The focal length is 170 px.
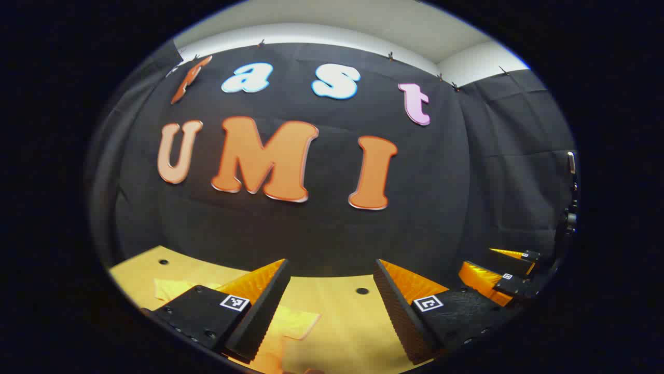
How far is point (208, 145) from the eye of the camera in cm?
52.4

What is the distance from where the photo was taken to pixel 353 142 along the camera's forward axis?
0.608 meters

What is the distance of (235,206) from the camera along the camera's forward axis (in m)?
0.551

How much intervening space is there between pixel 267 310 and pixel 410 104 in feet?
2.759

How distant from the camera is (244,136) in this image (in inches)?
21.43

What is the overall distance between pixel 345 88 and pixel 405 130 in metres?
0.334

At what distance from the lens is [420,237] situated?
1.830 ft

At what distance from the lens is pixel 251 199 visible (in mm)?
561

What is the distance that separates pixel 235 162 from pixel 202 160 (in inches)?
7.09

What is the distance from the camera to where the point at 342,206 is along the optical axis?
2.020ft

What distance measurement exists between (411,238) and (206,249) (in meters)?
0.881

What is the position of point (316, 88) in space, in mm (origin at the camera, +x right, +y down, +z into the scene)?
(-72, -504, 584)

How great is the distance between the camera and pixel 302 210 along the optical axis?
1.958 feet

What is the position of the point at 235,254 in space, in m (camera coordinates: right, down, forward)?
(-0.408, 0.302, 0.560)

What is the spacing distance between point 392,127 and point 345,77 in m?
0.351

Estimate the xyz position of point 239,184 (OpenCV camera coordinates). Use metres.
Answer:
(-0.345, -0.030, 0.547)

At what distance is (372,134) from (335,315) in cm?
74.9

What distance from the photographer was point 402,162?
23.87 inches
